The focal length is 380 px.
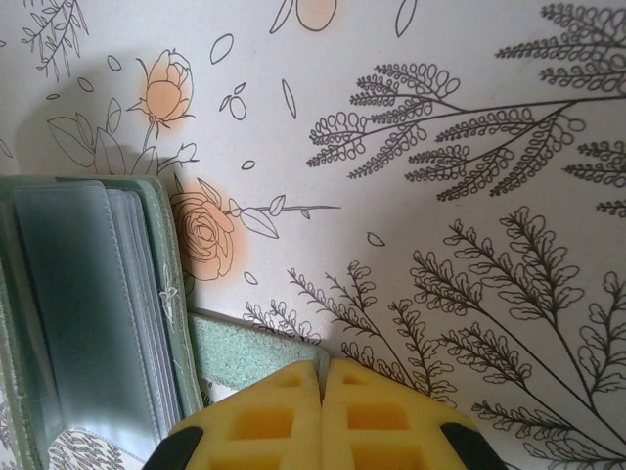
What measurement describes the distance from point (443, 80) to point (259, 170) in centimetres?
4.5

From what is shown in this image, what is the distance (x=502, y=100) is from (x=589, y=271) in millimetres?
33

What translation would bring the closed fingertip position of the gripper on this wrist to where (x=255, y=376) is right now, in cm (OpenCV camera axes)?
(-1.8, 0.4, 1.4)

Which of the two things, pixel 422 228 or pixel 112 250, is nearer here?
pixel 422 228

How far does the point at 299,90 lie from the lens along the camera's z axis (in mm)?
82

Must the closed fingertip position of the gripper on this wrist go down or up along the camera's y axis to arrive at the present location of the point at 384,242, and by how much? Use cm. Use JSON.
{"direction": "up", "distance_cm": 3.4}

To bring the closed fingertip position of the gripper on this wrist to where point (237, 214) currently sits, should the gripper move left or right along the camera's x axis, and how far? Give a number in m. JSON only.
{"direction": "left", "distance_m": 0.021}

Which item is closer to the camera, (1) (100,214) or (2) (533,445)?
(2) (533,445)

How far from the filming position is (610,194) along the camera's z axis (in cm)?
6.0

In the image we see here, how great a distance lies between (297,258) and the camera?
0.093m

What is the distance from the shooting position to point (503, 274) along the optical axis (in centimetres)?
7.1

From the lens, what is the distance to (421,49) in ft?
0.225

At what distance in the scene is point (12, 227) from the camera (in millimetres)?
115

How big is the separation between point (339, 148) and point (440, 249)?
0.029m

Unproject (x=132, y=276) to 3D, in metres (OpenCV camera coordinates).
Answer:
(-0.050, 0.012, 0.105)

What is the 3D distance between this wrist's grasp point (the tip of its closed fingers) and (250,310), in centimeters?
2.7

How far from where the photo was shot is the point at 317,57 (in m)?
0.078

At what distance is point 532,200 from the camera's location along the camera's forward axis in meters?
0.066

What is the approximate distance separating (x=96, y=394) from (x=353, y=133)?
12.3 centimetres

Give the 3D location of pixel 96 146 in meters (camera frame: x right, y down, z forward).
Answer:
(-0.070, -0.028, 0.120)

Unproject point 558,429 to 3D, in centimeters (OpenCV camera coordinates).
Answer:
(4.7, 3.8, 7.3)

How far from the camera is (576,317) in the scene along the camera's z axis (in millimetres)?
67

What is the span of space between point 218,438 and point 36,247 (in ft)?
0.315
